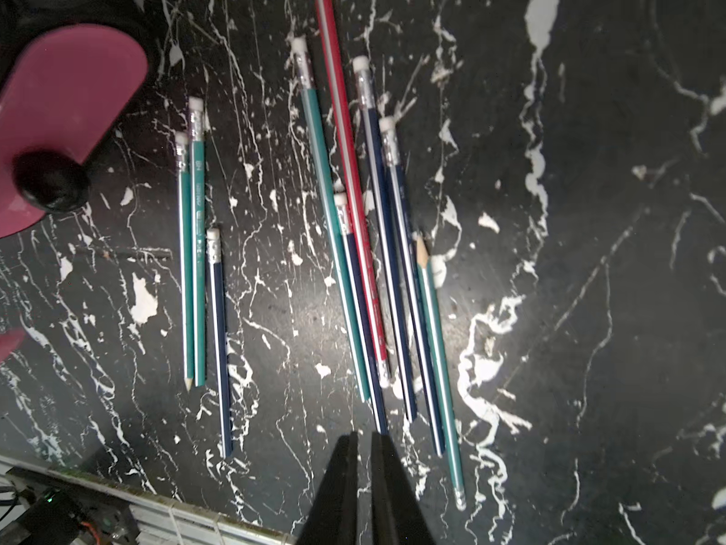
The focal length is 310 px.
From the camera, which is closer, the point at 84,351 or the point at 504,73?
the point at 504,73

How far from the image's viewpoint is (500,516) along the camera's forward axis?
0.674 ft

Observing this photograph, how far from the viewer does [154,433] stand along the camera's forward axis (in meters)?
0.286

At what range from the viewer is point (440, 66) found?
0.431ft

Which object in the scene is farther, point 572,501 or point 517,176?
point 572,501

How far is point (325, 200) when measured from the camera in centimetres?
15.9

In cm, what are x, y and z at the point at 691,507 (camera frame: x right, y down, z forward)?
(18.3, 12.1, 16.6)

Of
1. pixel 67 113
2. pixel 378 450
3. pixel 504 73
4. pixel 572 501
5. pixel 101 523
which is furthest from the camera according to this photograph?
pixel 101 523

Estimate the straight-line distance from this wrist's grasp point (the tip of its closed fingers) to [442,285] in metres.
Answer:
0.092

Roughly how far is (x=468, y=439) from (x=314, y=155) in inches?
7.19

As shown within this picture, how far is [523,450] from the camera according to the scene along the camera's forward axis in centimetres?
18.3

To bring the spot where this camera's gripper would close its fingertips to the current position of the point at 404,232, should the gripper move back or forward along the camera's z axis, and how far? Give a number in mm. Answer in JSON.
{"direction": "forward", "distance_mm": 58}

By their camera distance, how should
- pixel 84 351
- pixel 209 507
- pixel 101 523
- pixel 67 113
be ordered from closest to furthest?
pixel 67 113
pixel 84 351
pixel 209 507
pixel 101 523

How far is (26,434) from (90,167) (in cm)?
36.5

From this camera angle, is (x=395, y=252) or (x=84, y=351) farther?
(x=84, y=351)

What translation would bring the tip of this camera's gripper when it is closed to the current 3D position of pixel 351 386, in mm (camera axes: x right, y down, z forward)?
(-9, 19, 109)

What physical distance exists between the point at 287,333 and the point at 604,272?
0.178 m

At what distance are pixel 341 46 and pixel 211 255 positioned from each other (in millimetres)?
130

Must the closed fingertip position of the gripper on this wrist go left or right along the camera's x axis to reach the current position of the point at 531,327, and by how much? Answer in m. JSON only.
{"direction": "right", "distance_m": 0.086}

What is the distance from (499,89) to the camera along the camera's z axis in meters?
0.128

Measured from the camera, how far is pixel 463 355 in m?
0.173

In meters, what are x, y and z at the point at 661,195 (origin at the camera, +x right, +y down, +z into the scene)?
(0.124, -0.030, 0.125)

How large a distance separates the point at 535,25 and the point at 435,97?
42mm

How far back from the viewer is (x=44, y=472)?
38.4 centimetres

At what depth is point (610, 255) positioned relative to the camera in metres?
0.137

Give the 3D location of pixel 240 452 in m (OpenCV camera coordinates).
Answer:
(-0.105, 0.144, 0.261)

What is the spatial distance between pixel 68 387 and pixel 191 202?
26.4cm
